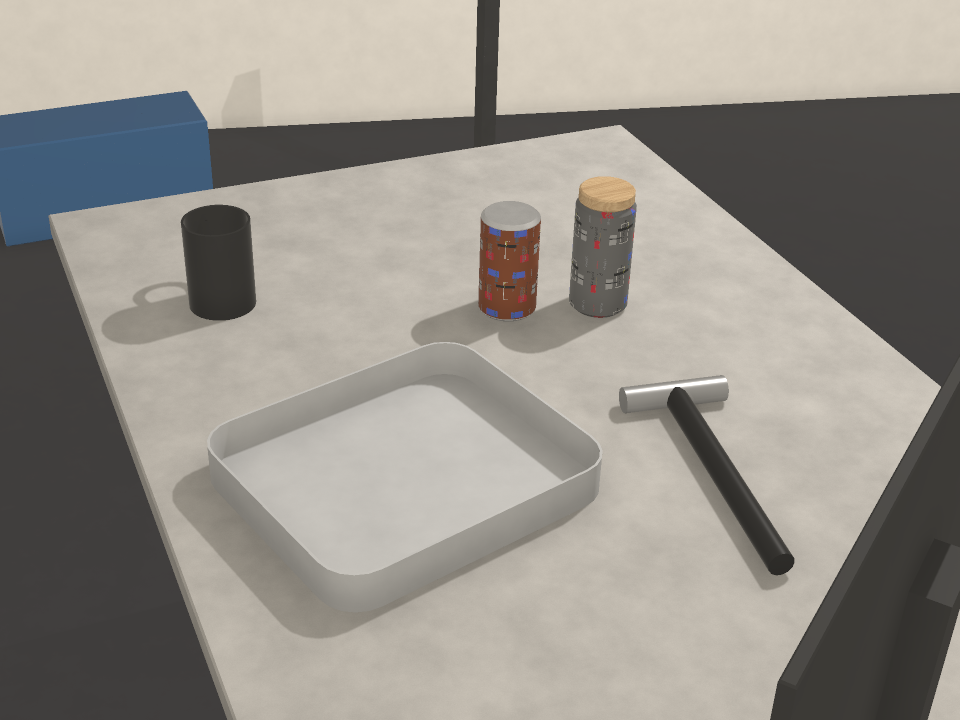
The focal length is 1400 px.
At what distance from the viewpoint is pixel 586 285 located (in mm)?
1562

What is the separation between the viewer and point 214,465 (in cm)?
129.1

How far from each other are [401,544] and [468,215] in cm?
64.5

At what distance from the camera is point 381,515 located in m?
1.281

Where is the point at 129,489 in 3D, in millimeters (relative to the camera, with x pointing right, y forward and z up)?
(-616, 2459, -228)

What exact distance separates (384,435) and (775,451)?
387 mm

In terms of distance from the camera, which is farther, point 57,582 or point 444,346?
point 57,582

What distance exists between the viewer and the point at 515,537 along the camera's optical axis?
125.8 cm

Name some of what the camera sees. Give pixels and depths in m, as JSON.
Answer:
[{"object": "can", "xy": [509, 260], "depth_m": 1.526}, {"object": "mug", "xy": [219, 262], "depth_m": 1.520}]

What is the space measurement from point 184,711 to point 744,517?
1.085 metres

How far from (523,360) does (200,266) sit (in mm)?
367

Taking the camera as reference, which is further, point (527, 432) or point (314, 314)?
point (314, 314)

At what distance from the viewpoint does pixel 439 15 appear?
144.93 inches

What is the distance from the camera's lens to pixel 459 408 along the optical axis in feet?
4.676

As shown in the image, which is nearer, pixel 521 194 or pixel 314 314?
pixel 314 314

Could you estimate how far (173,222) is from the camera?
5.746 ft

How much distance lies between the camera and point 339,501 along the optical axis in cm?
129.6

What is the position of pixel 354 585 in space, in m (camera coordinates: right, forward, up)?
(-0.104, 1.161, -0.187)
